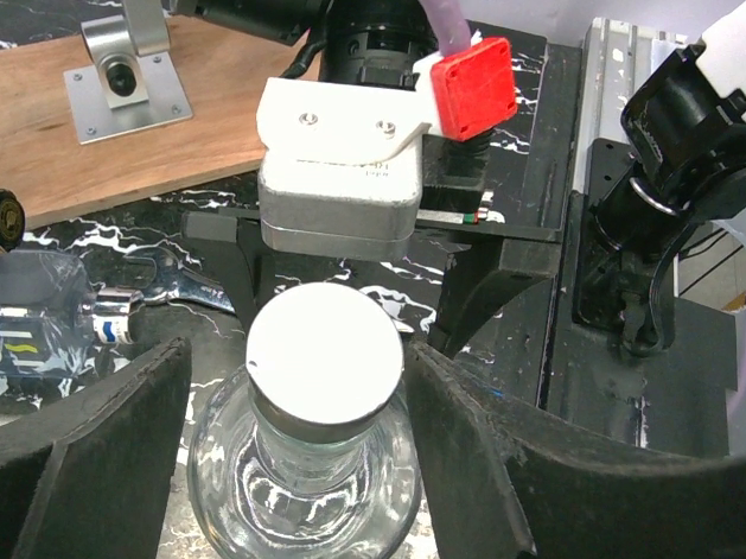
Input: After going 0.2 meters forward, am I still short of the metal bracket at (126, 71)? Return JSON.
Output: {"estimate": true}
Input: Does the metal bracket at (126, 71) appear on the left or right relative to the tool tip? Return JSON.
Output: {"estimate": "left"}
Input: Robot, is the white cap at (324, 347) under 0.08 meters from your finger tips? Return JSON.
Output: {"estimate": true}
